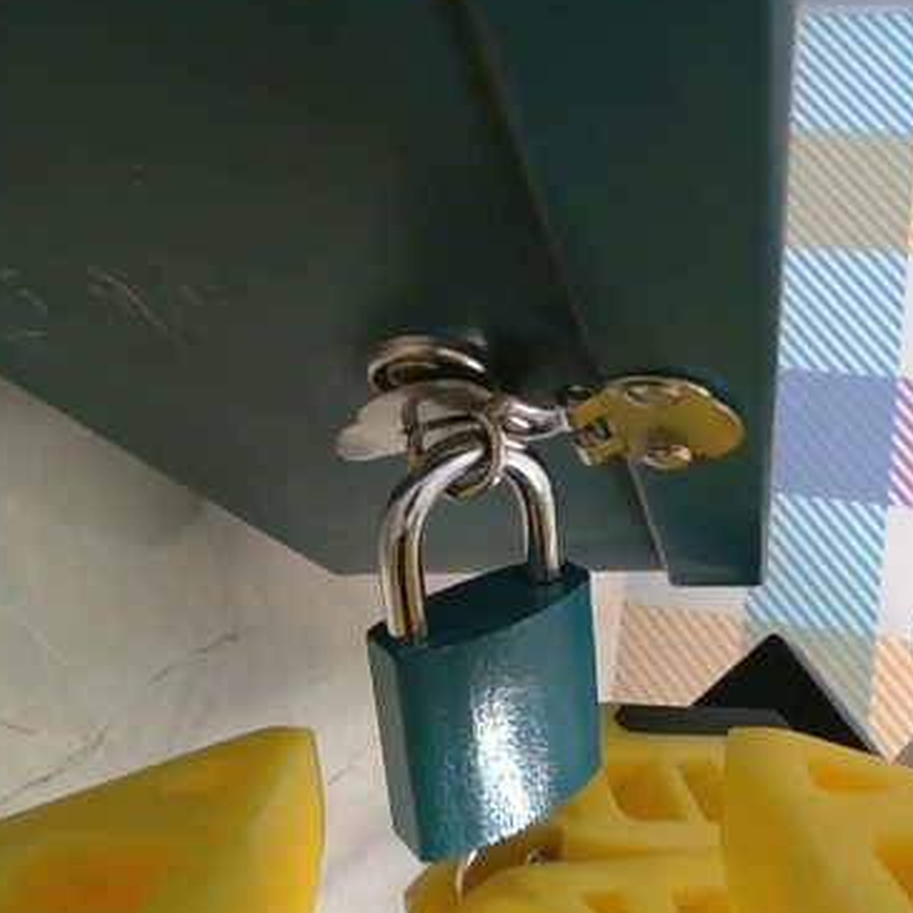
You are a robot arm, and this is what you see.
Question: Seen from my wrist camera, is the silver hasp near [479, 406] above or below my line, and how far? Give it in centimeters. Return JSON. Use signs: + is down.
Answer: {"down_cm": -3.3}

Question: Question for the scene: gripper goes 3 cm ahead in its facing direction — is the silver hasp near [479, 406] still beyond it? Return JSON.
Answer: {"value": false}

